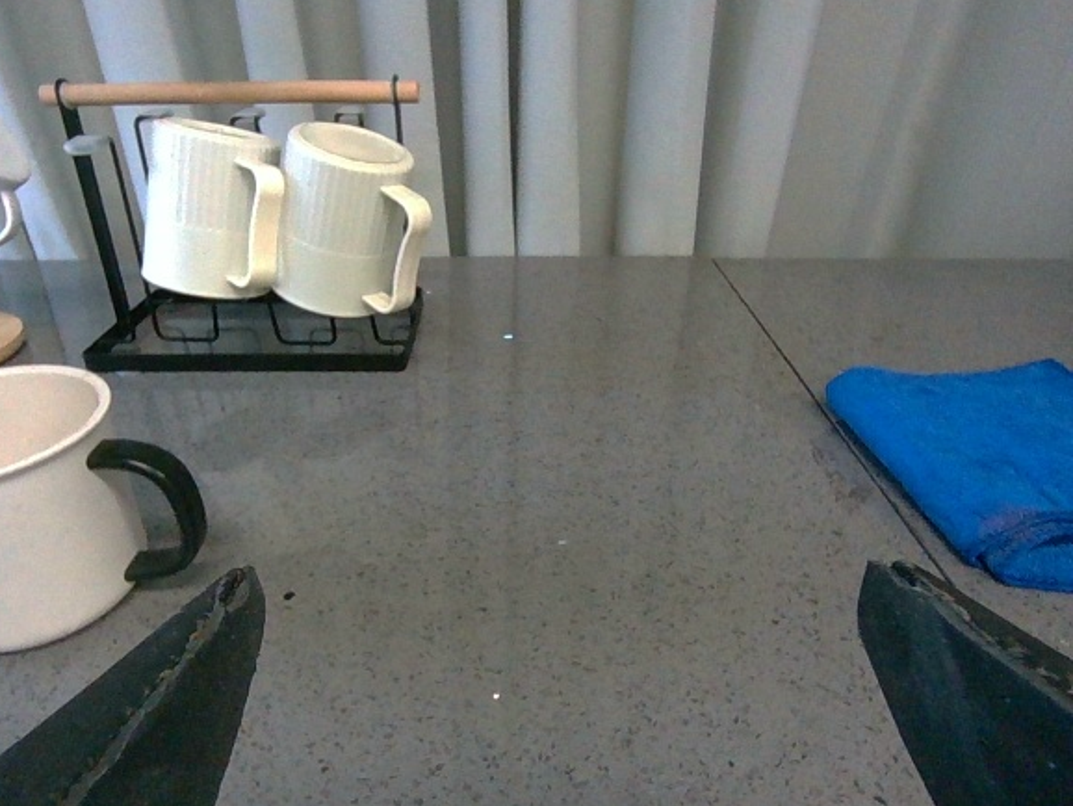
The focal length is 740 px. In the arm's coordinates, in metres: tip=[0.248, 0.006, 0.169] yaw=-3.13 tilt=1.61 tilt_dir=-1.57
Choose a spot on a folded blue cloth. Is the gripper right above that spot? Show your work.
Folded blue cloth: pixel (971, 452)
Going straight down, the gripper lands: below the picture
Error right in the picture ≈ 0.239 m
Error up in the picture ≈ 0.243 m
Picture right, in the arm's axes = (cos(yaw), sin(yaw)) = (cos(-3.13), sin(-3.13)) = (-1.000, -0.012)
Picture up, in the arm's axes = (-sin(yaw), cos(yaw)) = (0.012, -1.000)
Move = error right × picture right + error up × picture up = 0.239 × (-1.000, -0.012) + 0.243 × (0.012, -1.000) = (-0.236, -0.246) m
Target = tip + move = (0.248, 0.006) + (-0.236, -0.246) = (0.012, -0.240) m
Distance to move = √((-0.236)² + (-0.246)²) = 0.341 m
Lined up (within 0.02 m)? 0.341 ≥ 0.02, so no
